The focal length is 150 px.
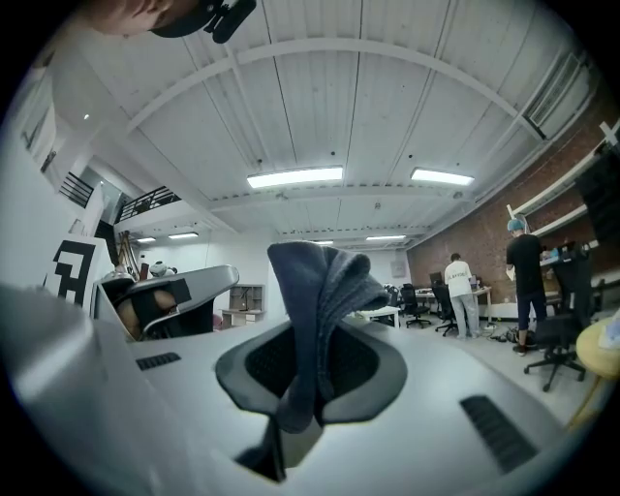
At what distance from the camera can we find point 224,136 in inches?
54.73

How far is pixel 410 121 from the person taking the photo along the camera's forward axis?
124.1cm

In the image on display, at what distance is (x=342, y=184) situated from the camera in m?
2.433

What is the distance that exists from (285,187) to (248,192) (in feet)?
2.333

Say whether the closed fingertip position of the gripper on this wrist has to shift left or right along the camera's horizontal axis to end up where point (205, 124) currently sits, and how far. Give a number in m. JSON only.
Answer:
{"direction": "left", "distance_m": 1.251}

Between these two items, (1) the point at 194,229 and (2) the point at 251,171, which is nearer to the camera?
(2) the point at 251,171

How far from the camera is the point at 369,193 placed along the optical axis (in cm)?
238.7

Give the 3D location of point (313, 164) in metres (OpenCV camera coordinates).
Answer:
(-0.018, -1.176, 1.983)

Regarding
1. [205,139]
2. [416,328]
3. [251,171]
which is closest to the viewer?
[205,139]

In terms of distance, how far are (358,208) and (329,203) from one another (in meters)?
0.720

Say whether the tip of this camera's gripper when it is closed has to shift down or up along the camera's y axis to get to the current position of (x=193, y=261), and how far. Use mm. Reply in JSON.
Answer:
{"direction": "down", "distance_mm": 426}

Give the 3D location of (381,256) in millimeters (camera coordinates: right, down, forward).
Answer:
(2418, 408, 5074)

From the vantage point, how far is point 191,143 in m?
1.359

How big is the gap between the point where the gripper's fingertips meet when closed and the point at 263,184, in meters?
1.959

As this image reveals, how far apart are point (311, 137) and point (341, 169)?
21.94 inches

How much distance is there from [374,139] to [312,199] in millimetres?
1322

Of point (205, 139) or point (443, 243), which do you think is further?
point (443, 243)

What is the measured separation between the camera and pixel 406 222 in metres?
3.911

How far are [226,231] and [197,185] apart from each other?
193.6 cm

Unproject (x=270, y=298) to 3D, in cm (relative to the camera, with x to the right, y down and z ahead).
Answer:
(-106.1, 130.6, 336.9)

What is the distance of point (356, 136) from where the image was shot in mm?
1532

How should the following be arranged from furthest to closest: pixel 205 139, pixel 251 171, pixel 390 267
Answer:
1. pixel 390 267
2. pixel 251 171
3. pixel 205 139

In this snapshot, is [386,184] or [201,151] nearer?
[201,151]

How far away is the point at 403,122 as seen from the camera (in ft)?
4.172

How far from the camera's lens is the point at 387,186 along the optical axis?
241.5 centimetres

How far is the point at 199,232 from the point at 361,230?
5105mm

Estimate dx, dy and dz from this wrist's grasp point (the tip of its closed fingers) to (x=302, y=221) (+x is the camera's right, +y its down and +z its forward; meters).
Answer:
(-0.299, -0.664, 3.645)
